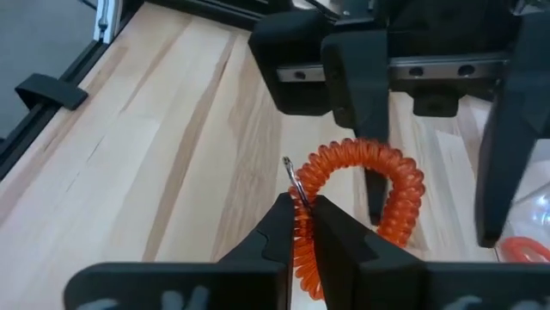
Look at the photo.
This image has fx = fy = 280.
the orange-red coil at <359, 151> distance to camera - 10 cm
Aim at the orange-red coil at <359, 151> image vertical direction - Up
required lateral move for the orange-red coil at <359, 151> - Right
